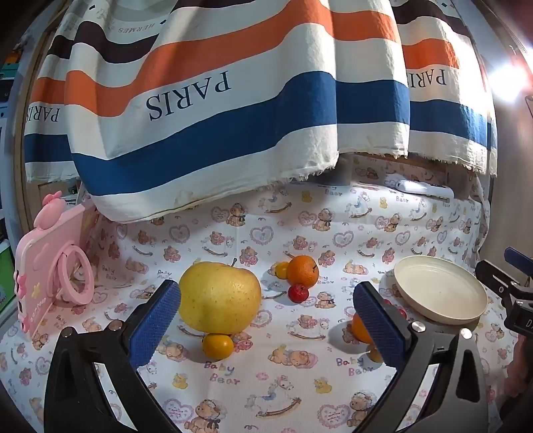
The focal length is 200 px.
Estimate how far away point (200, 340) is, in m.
0.192
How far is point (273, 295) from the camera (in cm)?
27.8
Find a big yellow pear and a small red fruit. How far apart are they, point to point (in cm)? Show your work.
Big yellow pear: pixel (219, 298), depth ≈ 17.5 cm
Small red fruit: pixel (297, 293), depth ≈ 25.5 cm
Offset across the image ≈ 8.8 cm
Depth offset = 25.5 − 17.5 = 8.0 cm
Straight-line distance = √(offset across the image² + depth offset²) = √(8.8² + 8.0²) = 11.9 cm
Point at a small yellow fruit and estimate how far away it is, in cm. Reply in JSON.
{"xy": [281, 269], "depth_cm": 31.2}
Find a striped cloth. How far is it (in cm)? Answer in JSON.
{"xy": [213, 99], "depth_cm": 22.7}
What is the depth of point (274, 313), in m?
0.243
